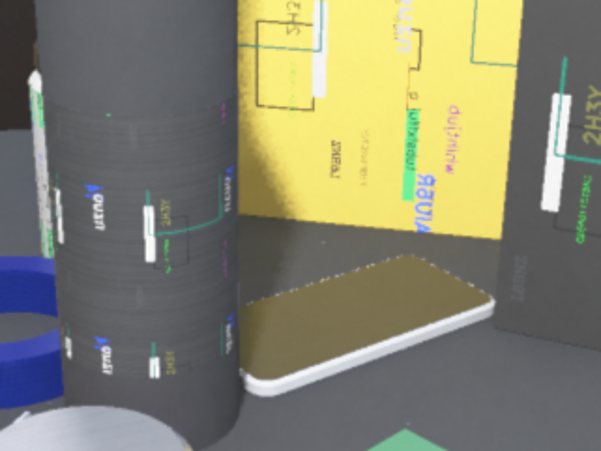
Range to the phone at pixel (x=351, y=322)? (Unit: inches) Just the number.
24
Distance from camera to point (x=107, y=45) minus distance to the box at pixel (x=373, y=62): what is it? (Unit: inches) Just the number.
-10
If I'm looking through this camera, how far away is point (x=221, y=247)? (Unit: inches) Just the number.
20
